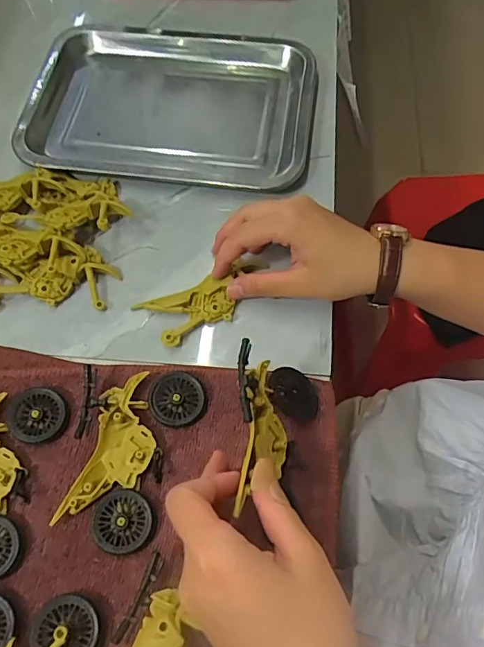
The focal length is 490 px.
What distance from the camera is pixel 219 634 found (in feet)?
0.675

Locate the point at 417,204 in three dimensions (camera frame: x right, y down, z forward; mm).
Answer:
(305, -205, 846)

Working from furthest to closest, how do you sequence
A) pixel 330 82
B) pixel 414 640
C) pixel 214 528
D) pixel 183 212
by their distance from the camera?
1. pixel 330 82
2. pixel 183 212
3. pixel 414 640
4. pixel 214 528

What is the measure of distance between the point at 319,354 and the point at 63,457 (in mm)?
190

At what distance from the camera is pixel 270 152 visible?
1.458 feet

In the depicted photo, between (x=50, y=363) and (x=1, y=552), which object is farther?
(x=50, y=363)

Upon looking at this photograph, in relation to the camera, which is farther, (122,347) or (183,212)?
(183,212)

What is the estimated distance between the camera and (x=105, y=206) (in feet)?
1.280

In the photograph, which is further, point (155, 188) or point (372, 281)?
point (155, 188)

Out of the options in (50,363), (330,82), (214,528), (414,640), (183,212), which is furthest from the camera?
(330,82)

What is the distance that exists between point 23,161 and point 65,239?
9.7cm

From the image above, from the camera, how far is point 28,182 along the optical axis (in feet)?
1.322

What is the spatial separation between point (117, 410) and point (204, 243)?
0.155 metres

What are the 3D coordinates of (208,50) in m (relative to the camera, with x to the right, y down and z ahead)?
(-0.032, -0.264, 0.488)

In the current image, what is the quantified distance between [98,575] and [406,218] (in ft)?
2.507

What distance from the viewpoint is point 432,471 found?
398 mm

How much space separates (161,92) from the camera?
1.563ft

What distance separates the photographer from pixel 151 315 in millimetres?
373

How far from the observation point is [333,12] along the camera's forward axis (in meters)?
0.525

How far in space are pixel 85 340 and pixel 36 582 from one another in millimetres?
163

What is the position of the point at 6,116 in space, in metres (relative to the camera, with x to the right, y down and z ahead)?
(-0.212, -0.185, 0.456)

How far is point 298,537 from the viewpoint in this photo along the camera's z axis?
0.223 m
